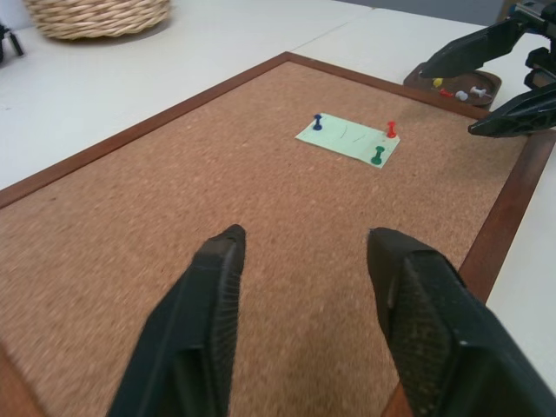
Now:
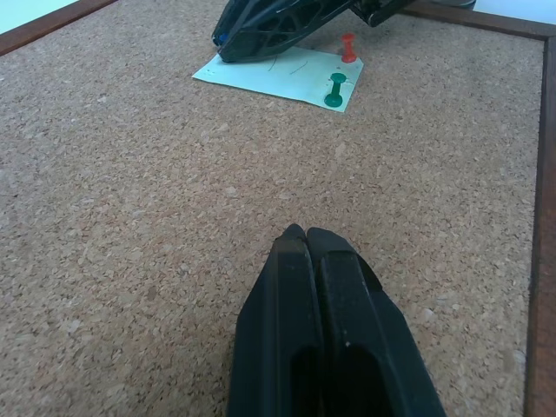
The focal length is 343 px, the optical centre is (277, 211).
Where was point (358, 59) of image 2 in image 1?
[397, 136]
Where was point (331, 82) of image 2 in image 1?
[376, 150]
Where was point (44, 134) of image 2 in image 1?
[216, 160]
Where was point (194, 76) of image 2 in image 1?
[296, 136]
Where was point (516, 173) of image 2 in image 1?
[475, 214]
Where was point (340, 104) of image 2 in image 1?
[379, 163]
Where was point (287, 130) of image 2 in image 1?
[346, 175]
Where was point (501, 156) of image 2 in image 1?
[469, 204]
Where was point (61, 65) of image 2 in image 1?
[220, 122]
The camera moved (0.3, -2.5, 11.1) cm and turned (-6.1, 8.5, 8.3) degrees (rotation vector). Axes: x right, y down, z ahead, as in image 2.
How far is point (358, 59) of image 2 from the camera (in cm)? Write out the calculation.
Match in image 1: (397, 136)
Lens distortion: small
With the camera's turn undone = (397, 136) rotated by (6.1, -8.5, -8.3) degrees = (331, 87)
Parallax in y = 87 - 59 = 28 px
Pixels from centre = 87 - 211 = -124 px
Depth = (focal length * move down - pixels from centre * move ahead) / parallax = (343 * (-2.5) - (-124) * 11.1) / 28 = (-857.5 - (-1376.4)) / 28 = 518.9 / 28 = 18.5 cm
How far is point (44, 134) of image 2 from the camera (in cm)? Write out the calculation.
Match in image 1: (216, 160)
Lens distortion: small
With the camera's turn undone = (216, 160) rotated by (6.1, -8.5, -8.3) degrees = (150, 133)
Parallax in x = 150 - 44 = 106 px
Pixels from centre = 150 - 277 = -127 px
Depth = (focal length * move right - pixels from centre * move ahead) / parallax = (343 * 0.3 - (-127) * 11.1) / 106 = (102.9 - (-1409.7)) / 106 = 1512.6 / 106 = 14.3 cm
